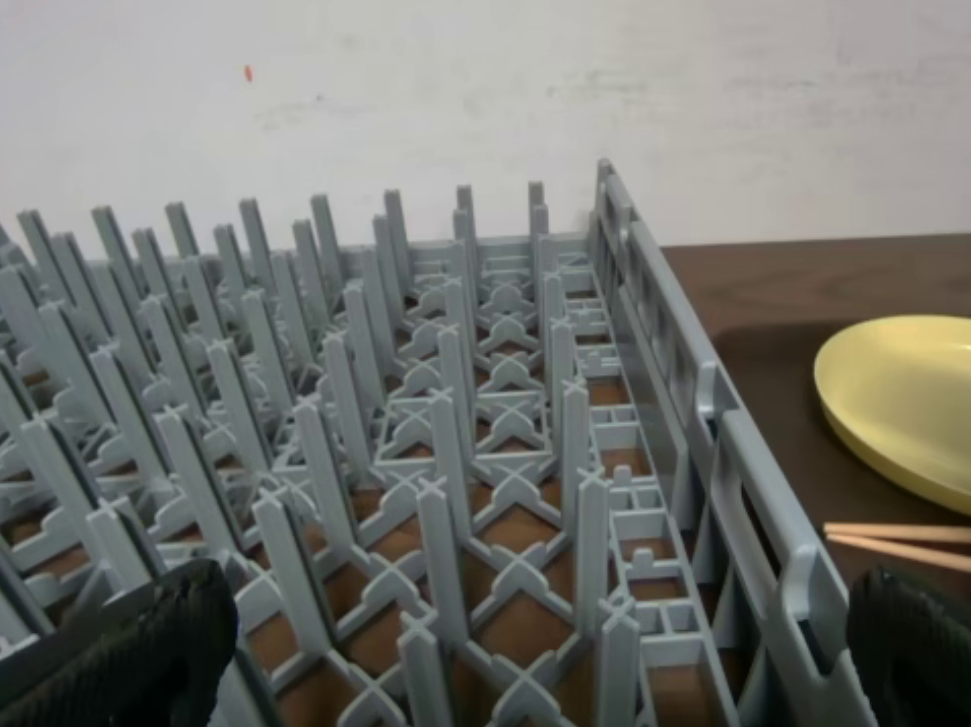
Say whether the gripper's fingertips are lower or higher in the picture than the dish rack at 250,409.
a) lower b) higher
a) lower
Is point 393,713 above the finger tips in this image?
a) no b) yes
a) no
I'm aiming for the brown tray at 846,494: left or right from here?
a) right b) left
a) right
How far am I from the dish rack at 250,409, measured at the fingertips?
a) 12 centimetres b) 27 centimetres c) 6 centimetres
b) 27 centimetres
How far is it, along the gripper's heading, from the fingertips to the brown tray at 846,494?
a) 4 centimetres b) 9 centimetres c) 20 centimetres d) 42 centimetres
c) 20 centimetres
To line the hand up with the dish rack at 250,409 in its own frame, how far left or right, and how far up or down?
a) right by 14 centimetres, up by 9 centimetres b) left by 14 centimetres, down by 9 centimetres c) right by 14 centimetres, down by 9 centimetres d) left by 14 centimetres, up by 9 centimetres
b) left by 14 centimetres, down by 9 centimetres
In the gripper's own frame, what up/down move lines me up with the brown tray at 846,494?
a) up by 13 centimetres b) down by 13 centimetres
b) down by 13 centimetres
